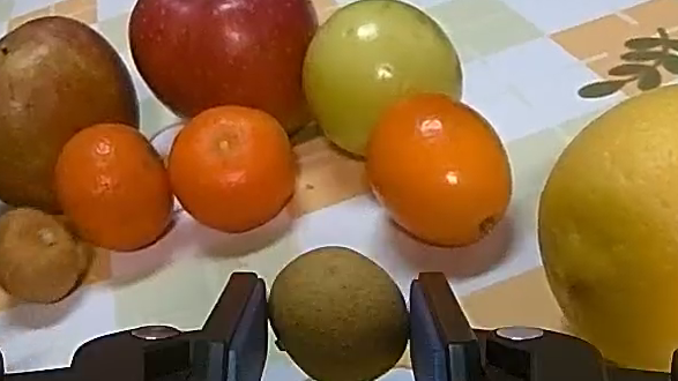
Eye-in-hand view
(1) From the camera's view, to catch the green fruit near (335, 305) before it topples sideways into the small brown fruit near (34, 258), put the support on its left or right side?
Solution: Left.
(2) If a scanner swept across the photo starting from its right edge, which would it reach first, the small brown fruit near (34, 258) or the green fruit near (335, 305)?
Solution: The green fruit.
